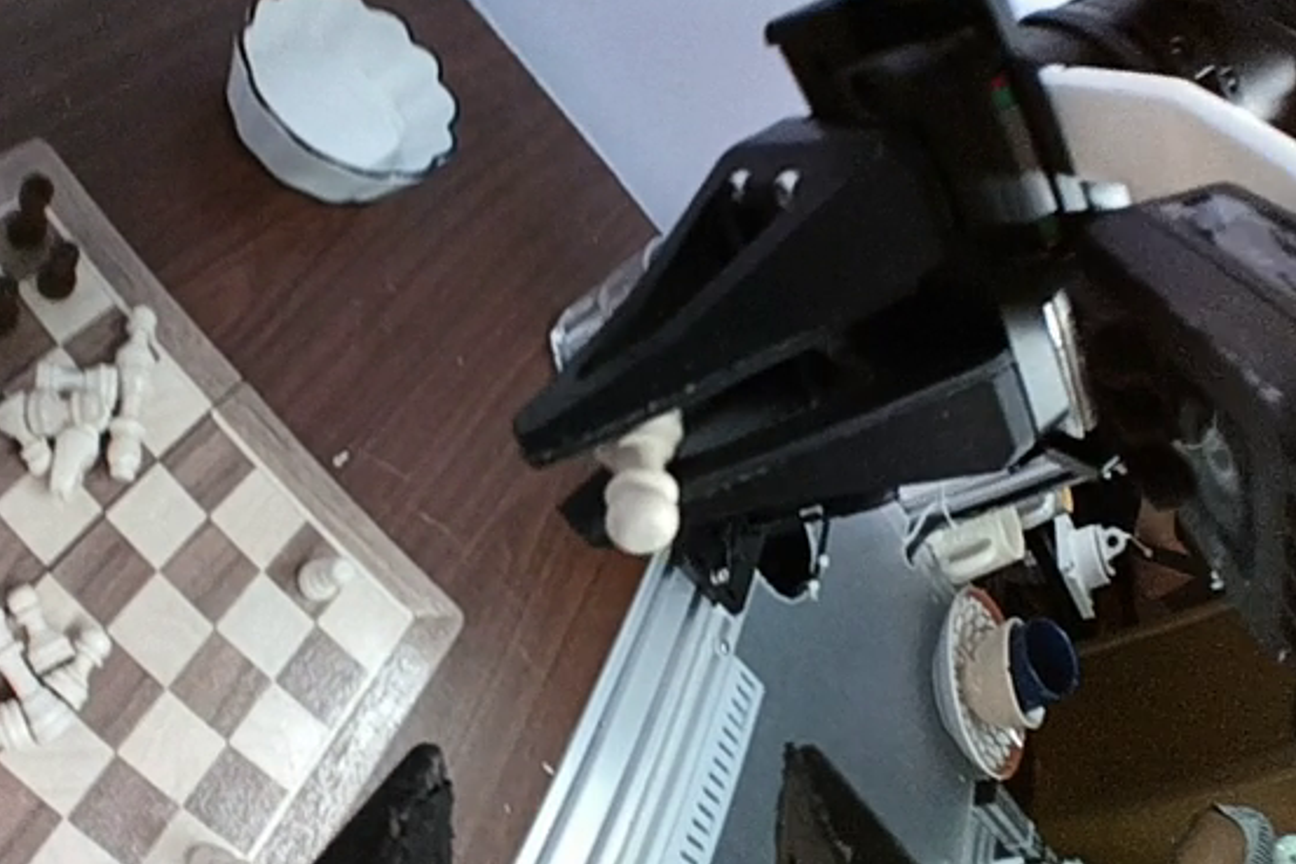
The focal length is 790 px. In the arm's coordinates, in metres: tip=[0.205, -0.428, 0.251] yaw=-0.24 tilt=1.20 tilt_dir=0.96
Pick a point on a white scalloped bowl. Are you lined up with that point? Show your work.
White scalloped bowl: pixel (345, 108)
Spot straight below the gripper: (188, 793)
Offset right in the picture ≈ -0.015 m, ignoring height (the point only appears right of the landing spot because of the viewpoint)
Offset up in the picture ≈ 0.365 m
Picture right, in the arm's axes = (cos(yaw), sin(yaw)) = (cos(-0.24), sin(-0.24)) = (0.971, -0.238)
Picture up, in the arm's axes = (-sin(yaw), cos(yaw)) = (0.238, 0.971)
Move = offset right × picture right + offset up × picture up = -0.015 × (0.971, -0.238) + 0.365 × (0.238, 0.971) = (0.072, 0.358) m
Target = tip + move = (0.205, -0.428) + (0.072, 0.358) = (0.277, -0.070) m
Length of the move = √(0.072² + 0.358²) = 0.365 m
Lined up (within 0.02 m)? 0.365 ≥ 0.02, so no
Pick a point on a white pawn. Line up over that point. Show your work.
White pawn: pixel (324, 577)
Spot straight below the gripper: (188, 793)
Offset right in the picture ≈ 0.035 m
Offset up in the picture ≈ 0.093 m
Picture right, in the arm's axes = (cos(yaw), sin(yaw)) = (cos(-0.24), sin(-0.24)) = (0.971, -0.238)
Picture up, in the arm's axes = (-sin(yaw), cos(yaw)) = (0.238, 0.971)
Move = offset right × picture right + offset up × picture up = 0.035 × (0.971, -0.238) + 0.093 × (0.238, 0.971) = (0.056, 0.082) m
Target = tip + move = (0.205, -0.428) + (0.056, 0.082) = (0.261, -0.346) m
Length of the move = √(0.056² + 0.082²) = 0.099 m
Already lined up (within 0.02 m)? 0.099 ≥ 0.02, so no
